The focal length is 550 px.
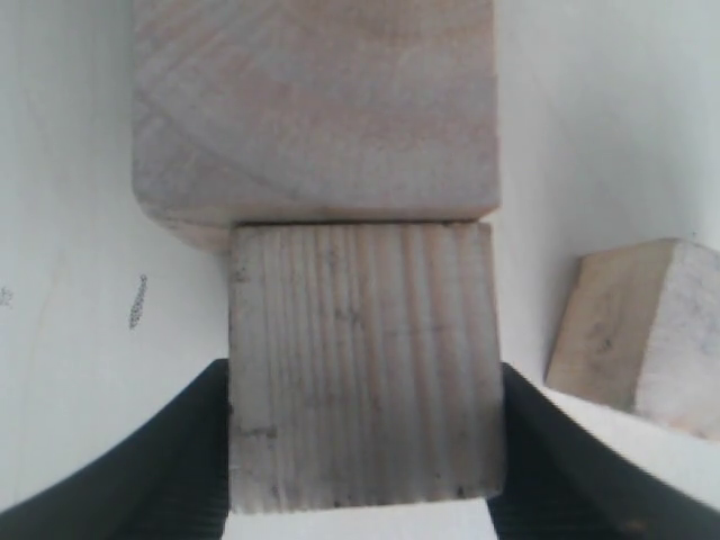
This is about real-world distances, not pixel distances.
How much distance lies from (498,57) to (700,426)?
0.347 ft

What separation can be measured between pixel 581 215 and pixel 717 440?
2.60 inches

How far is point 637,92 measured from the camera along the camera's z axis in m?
0.16

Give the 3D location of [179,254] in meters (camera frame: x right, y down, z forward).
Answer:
(-0.047, 0.002, 0.146)

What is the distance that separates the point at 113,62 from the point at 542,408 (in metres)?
0.13

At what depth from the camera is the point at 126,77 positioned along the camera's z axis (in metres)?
0.15

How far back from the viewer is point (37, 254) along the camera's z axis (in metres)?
0.14

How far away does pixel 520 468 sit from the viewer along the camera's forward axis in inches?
3.70

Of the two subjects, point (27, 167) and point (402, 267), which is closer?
point (402, 267)

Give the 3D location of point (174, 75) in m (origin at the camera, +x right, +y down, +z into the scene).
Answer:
(-0.027, -0.026, 0.083)

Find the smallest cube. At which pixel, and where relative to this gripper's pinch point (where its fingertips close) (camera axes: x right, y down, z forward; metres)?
[646, 338], offset (0.060, -0.013, -0.004)

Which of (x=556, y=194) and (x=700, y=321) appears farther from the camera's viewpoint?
(x=556, y=194)

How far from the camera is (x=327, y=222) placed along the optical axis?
0.303ft

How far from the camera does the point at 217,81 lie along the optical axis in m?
0.08

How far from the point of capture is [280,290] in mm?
90

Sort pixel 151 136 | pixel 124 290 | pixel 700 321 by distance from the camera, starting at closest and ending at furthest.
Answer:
pixel 151 136, pixel 700 321, pixel 124 290

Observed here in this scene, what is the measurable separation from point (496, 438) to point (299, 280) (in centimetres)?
4.1

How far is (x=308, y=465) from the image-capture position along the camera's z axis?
0.288ft
